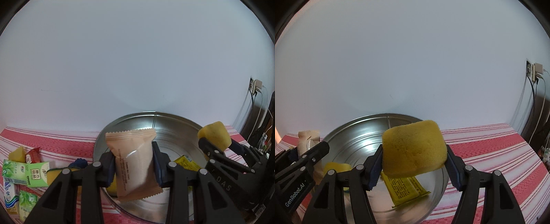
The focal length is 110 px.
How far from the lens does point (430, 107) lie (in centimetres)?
26.9

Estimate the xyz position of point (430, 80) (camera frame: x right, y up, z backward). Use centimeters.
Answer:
(3.6, 9.1, -23.3)

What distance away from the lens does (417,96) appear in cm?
25.3

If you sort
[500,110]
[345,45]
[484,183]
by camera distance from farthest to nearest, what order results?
[500,110] → [345,45] → [484,183]

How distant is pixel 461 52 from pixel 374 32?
0.204 m

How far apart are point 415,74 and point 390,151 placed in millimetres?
186

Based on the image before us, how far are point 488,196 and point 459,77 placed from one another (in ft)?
0.810

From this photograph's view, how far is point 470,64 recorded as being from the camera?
208 millimetres

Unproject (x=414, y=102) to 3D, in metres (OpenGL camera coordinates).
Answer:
(0.000, 0.041, -0.261)

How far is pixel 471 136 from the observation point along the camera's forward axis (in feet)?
0.881

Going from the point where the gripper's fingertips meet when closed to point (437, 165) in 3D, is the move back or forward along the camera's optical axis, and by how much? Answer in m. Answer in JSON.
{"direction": "back", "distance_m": 0.040}

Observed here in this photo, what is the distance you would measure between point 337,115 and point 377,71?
18.3cm

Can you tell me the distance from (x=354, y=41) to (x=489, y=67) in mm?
346

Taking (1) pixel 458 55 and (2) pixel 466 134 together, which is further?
(2) pixel 466 134

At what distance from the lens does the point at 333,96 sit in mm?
230

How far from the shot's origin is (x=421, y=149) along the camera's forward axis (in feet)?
0.306

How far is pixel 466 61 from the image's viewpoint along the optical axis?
20.6 cm

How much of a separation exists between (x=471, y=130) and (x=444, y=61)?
211 mm

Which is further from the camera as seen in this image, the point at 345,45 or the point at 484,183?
the point at 345,45

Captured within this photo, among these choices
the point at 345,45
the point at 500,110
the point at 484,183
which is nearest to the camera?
the point at 484,183

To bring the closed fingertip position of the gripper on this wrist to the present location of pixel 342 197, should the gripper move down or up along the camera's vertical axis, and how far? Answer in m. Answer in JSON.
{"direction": "down", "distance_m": 0.025}

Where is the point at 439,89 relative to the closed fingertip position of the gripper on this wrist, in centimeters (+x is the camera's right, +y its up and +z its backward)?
(6.1, 11.0, -11.6)

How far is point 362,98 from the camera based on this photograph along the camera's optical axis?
0.244m

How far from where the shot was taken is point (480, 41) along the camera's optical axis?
172 millimetres

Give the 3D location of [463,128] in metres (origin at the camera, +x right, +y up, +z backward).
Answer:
(0.151, -0.026, -0.300)

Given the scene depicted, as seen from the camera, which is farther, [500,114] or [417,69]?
[500,114]

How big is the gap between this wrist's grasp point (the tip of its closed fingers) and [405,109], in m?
0.155
